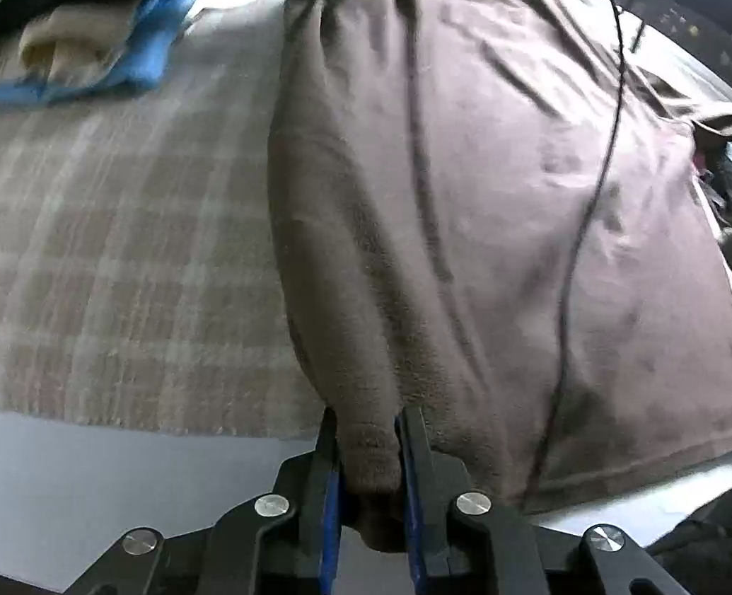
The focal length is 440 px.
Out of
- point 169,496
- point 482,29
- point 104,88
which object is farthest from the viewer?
point 482,29

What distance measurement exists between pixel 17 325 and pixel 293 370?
12.9 cm

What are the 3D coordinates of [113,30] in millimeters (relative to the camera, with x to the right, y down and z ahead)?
(-142, -149, 178)

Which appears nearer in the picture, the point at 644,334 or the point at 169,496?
the point at 169,496

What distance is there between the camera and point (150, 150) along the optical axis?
202mm

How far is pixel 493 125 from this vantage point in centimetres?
27.1

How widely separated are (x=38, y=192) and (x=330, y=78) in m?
0.176

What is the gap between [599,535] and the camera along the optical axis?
0.062m

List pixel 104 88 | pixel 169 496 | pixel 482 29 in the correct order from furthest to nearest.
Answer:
pixel 482 29, pixel 104 88, pixel 169 496

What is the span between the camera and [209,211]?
0.195 metres

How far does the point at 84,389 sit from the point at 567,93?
40.2cm

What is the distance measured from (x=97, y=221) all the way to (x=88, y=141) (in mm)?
59

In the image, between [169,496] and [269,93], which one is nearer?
[169,496]

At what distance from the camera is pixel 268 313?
0.181 meters

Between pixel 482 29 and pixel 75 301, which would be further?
pixel 482 29

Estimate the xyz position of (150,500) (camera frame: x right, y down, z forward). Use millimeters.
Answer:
(-80, 75, 134)

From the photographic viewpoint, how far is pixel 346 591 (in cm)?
13.7

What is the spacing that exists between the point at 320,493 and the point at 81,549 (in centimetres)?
11.7

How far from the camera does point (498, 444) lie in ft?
0.561

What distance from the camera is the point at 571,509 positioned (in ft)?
0.577

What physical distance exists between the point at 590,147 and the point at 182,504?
34.6cm

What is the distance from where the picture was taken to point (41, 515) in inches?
4.56

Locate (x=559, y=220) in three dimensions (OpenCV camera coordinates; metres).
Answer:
(0.116, -0.047, 0.242)
